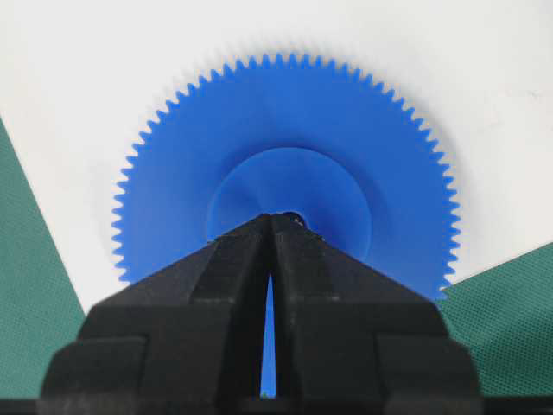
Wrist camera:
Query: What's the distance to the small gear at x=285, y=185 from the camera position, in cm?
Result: Roughly 19.1 centimeters from the viewpoint.
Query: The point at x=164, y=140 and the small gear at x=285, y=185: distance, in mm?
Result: Just about 44 millimeters.
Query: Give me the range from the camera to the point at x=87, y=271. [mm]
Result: The point at x=87, y=271 sits about 206 millimeters away.
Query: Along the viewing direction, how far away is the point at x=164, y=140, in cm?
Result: I'd say 19.3 centimeters.
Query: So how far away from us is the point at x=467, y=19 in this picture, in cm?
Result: It's roughly 20.2 centimeters from the lens.
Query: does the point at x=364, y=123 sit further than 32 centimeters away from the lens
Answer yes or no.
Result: No.
